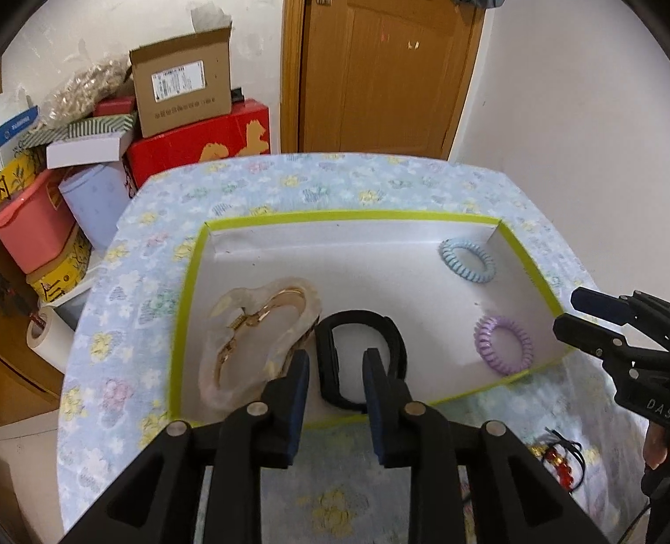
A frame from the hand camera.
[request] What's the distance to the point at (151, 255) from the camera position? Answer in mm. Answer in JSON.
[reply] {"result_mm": 210}
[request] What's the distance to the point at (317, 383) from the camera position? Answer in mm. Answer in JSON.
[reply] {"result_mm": 150}
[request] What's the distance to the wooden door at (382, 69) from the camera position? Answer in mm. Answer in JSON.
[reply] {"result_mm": 780}
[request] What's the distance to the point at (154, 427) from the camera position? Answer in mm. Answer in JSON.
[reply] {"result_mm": 118}
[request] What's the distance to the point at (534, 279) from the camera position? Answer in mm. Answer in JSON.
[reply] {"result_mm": 196}
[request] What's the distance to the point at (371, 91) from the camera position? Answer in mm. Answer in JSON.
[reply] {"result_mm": 840}
